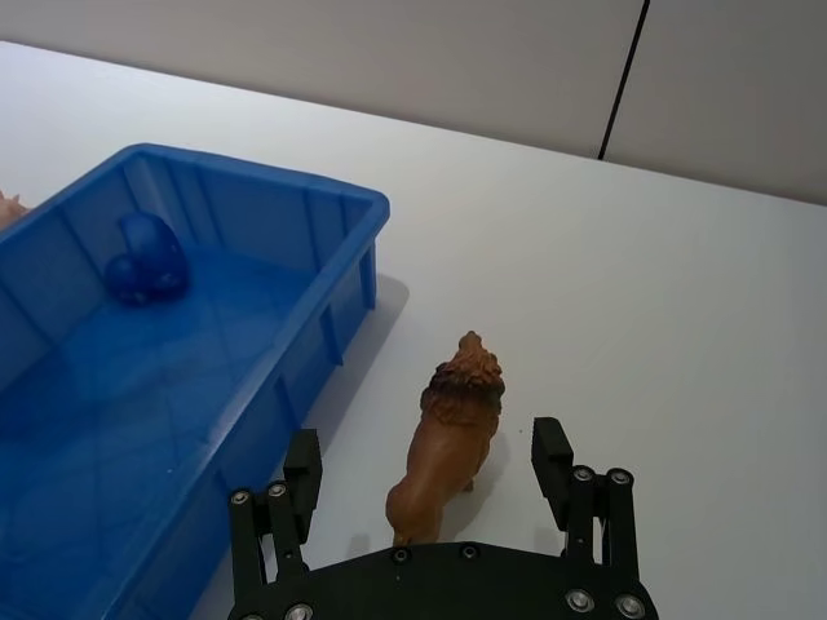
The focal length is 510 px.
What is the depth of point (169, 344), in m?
0.295
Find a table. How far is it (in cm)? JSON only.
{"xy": [646, 286], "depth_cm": 34.1}
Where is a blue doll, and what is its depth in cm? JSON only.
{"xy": [146, 258], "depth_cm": 30.0}
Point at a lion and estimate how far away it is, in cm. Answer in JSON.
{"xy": [452, 428], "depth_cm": 20.6}
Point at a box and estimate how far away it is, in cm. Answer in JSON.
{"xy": [247, 172], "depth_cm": 29.7}
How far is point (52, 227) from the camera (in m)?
0.274
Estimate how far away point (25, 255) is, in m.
0.262
